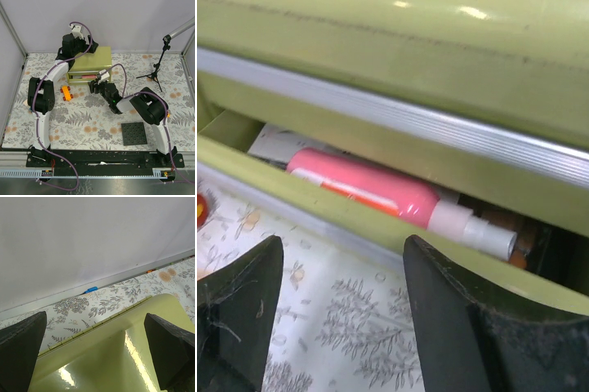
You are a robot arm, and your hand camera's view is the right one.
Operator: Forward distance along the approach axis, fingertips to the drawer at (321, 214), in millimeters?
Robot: 28mm.
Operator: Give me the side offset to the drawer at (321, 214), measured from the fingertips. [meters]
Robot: 0.011m to the left.
